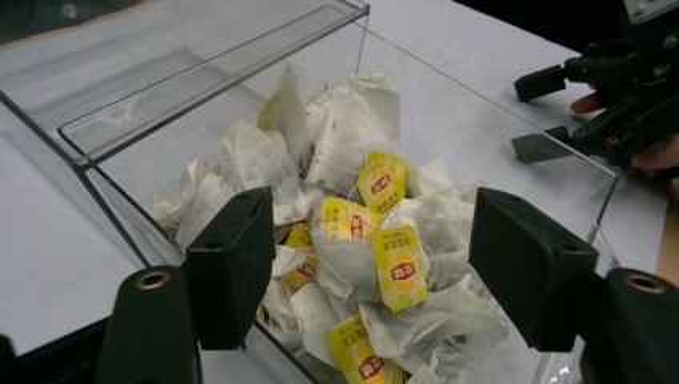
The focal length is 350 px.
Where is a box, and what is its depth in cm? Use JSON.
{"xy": [114, 122], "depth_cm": 11.5}
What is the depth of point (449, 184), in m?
0.194
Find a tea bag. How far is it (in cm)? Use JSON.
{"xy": [215, 192], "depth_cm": 16.1}
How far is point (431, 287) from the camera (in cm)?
15.6
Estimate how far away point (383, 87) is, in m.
0.191
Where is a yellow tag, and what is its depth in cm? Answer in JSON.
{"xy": [397, 250], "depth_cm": 14.6}
